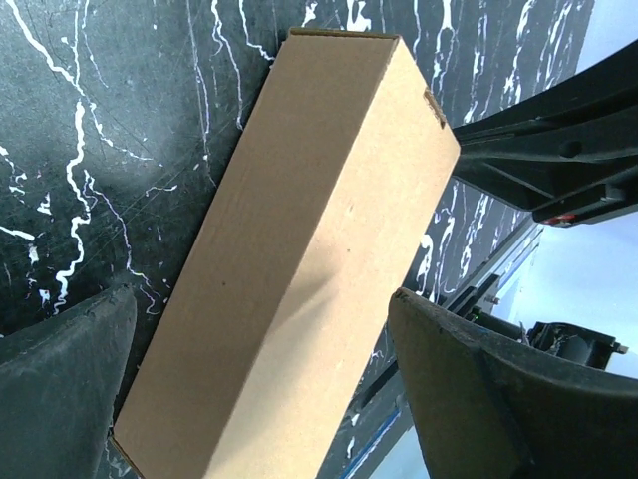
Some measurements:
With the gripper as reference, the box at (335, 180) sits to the right.
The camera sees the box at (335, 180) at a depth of 143 millimeters.
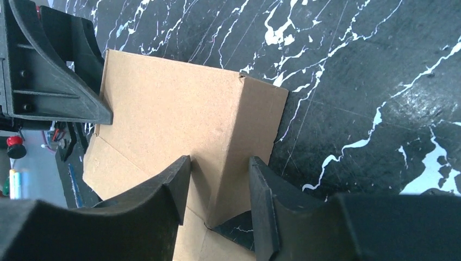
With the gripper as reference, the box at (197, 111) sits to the left.
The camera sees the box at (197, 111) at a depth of 145 millimeters.
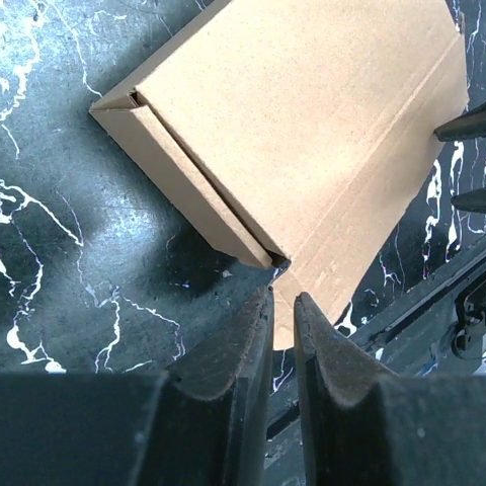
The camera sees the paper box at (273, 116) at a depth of 179 millimeters.
